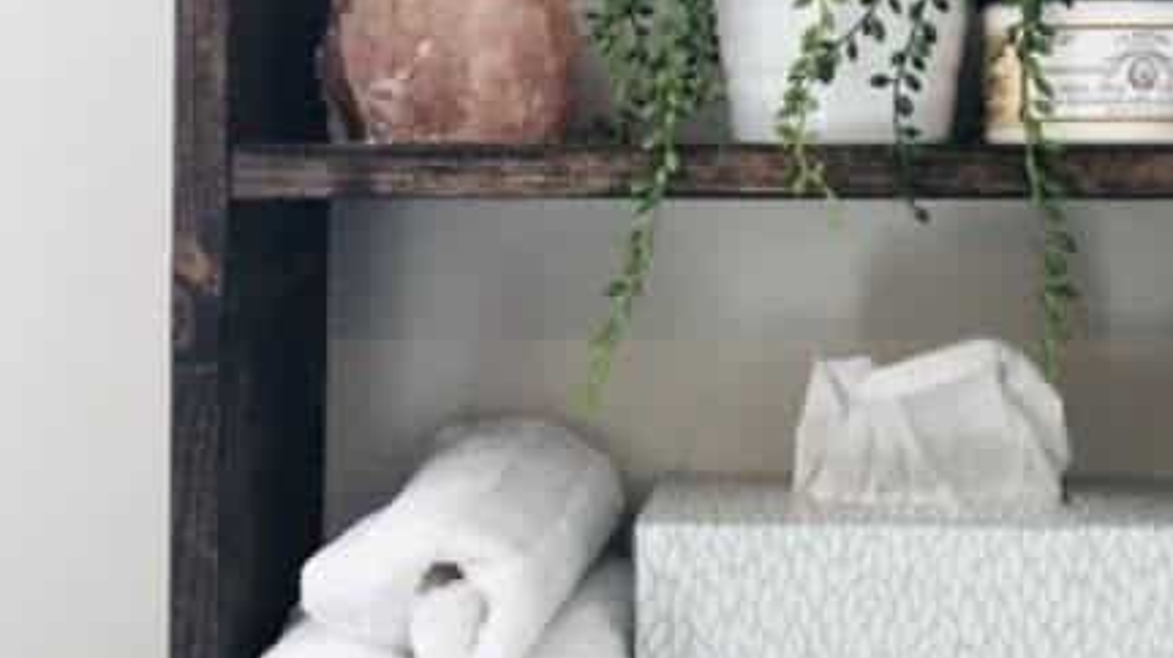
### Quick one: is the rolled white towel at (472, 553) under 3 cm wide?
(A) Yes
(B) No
B

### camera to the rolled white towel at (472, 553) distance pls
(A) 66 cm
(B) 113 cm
B

